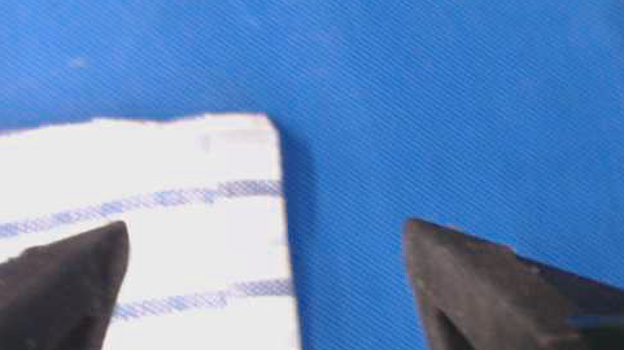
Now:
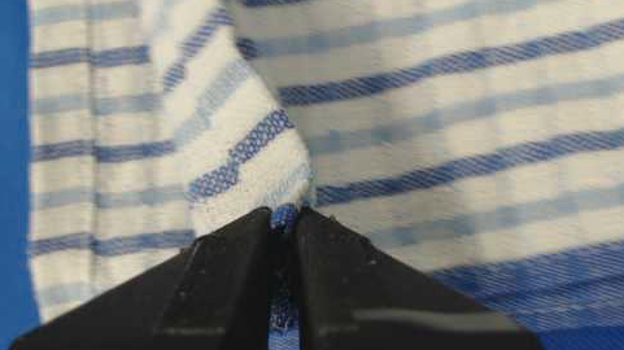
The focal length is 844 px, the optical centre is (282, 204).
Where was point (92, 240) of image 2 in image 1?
out of view
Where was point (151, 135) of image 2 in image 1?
out of view
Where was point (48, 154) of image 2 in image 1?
out of view
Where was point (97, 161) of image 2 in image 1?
out of view
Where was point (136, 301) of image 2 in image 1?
on the gripper
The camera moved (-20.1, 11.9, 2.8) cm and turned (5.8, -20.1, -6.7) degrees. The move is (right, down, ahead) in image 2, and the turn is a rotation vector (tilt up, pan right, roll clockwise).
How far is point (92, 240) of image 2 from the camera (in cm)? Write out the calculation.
Same point in image 1: out of view, so can't triangulate
Depth by eye ~ 21.5 cm
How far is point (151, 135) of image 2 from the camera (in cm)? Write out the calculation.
Same point in image 1: out of view, so can't triangulate
Depth by eye ~ 22.6 cm
